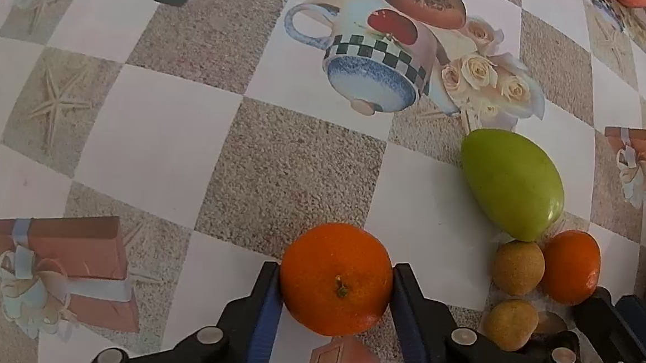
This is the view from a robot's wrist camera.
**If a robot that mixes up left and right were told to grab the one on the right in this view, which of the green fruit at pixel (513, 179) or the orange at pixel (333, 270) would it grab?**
the orange

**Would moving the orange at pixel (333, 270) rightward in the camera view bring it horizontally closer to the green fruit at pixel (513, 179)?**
yes

